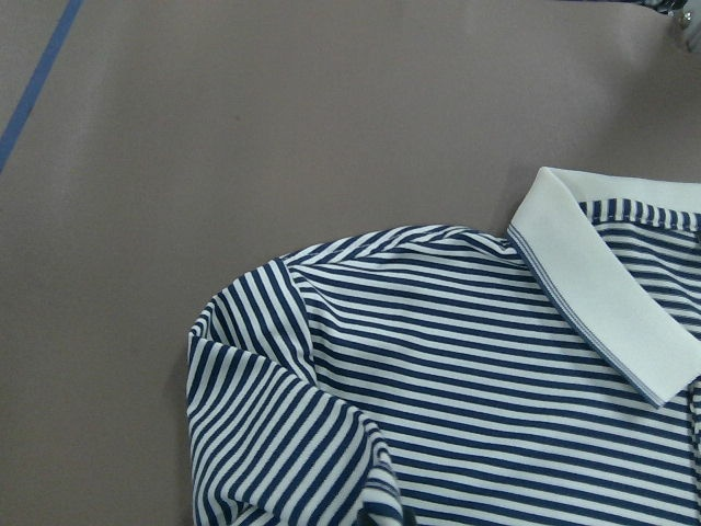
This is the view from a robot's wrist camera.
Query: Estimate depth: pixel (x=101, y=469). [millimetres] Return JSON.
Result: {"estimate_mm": 218}
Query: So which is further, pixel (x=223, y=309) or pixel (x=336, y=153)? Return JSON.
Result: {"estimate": "pixel (x=336, y=153)"}
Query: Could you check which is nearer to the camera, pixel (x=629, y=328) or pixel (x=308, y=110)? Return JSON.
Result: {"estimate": "pixel (x=629, y=328)"}
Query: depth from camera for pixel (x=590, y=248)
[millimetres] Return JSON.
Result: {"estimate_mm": 241}
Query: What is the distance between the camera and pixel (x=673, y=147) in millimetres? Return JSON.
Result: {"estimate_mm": 277}
